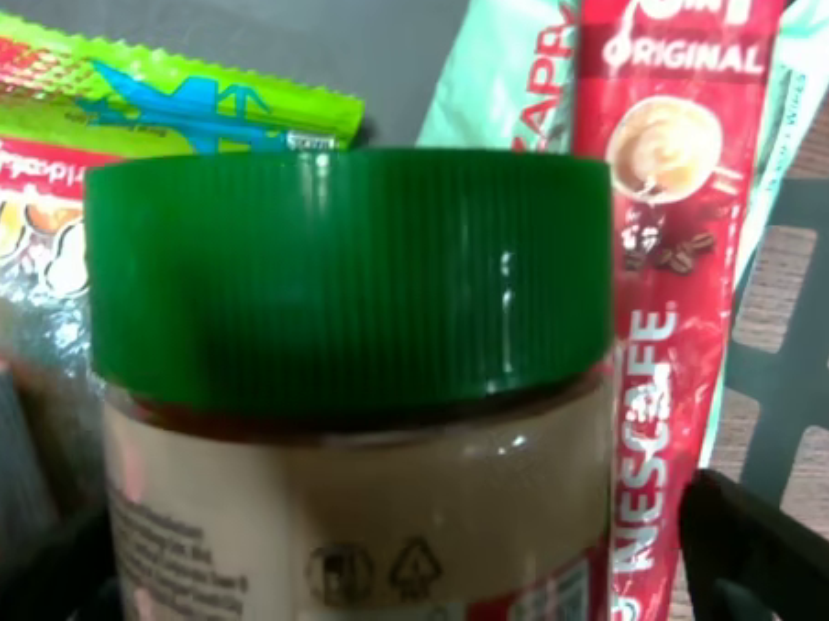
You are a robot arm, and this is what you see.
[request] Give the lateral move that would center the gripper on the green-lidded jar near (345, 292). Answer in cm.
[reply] Left by 0.6 centimeters
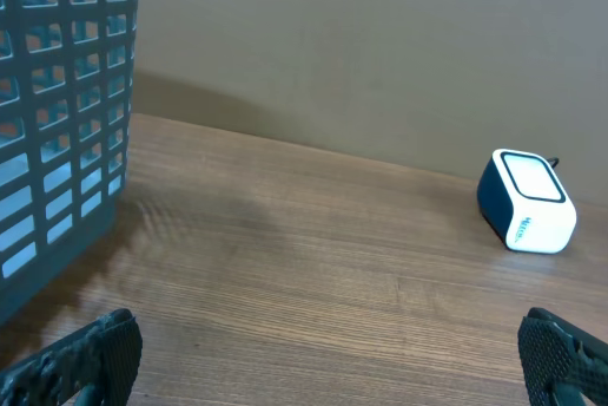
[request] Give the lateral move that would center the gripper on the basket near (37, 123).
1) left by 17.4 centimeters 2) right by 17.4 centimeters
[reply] 1
